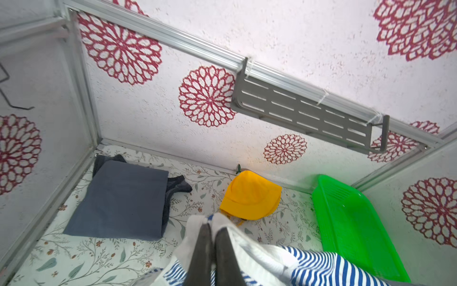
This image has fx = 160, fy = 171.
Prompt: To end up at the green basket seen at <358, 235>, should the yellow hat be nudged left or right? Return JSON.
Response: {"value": "right"}

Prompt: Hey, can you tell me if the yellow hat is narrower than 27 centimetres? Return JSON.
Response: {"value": true}

